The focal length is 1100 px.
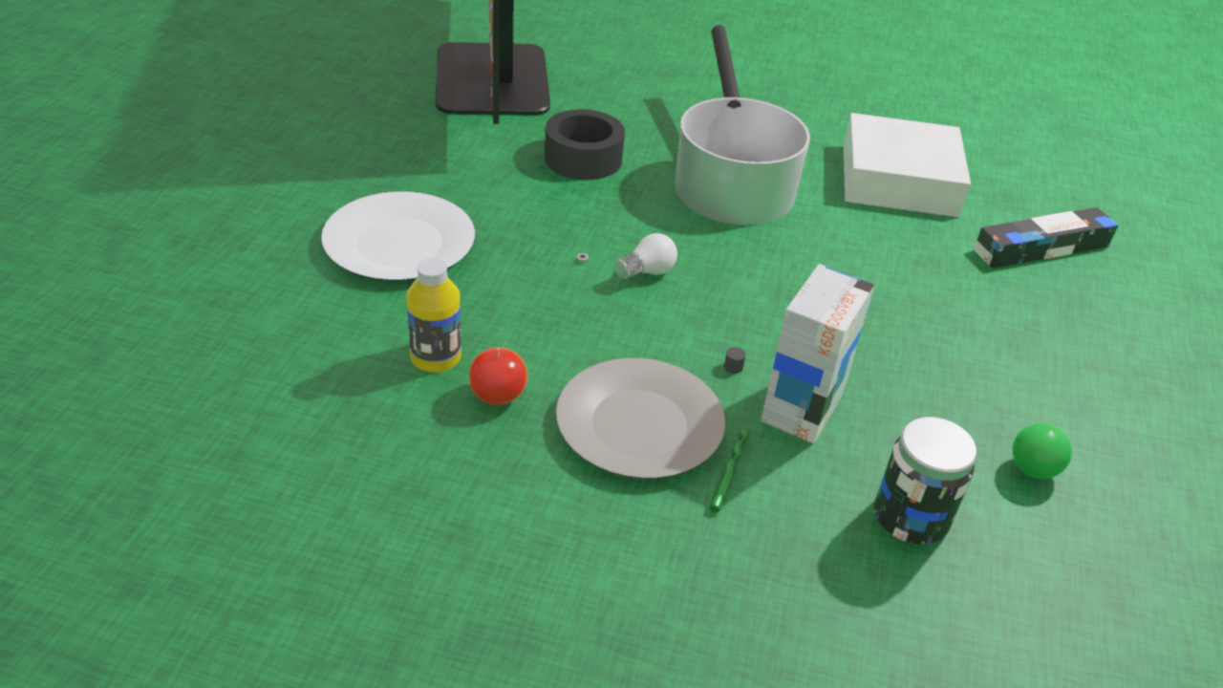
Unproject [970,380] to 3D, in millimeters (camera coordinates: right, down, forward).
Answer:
(405, 41, 1235)

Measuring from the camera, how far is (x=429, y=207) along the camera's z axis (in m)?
1.397

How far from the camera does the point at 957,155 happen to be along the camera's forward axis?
1509 millimetres

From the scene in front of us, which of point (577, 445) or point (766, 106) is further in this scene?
point (766, 106)

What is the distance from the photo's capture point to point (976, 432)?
1172mm

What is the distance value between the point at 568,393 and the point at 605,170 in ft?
1.476

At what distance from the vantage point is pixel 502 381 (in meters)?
1.115

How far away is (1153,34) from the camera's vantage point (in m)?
2.005

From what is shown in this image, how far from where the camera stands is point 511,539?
1.018m

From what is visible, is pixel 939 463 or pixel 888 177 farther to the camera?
pixel 888 177

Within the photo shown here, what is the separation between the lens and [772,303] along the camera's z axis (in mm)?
1317

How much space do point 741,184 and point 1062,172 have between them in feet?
1.758

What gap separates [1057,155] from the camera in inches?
64.58

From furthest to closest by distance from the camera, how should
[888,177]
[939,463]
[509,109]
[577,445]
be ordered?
[509,109] → [888,177] → [577,445] → [939,463]

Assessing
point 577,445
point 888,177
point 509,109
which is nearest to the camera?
point 577,445

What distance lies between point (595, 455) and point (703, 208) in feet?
1.563

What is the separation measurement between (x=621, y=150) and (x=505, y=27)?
11.08 inches

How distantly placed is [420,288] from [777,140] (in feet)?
2.031

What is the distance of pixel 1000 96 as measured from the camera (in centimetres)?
177.5

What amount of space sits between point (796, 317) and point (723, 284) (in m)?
0.286

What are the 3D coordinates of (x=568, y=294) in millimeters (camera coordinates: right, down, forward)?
(-52, -58, 1301)

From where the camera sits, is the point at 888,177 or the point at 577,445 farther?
the point at 888,177

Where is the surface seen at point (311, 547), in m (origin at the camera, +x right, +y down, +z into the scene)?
(-0.272, 0.184, 0.995)
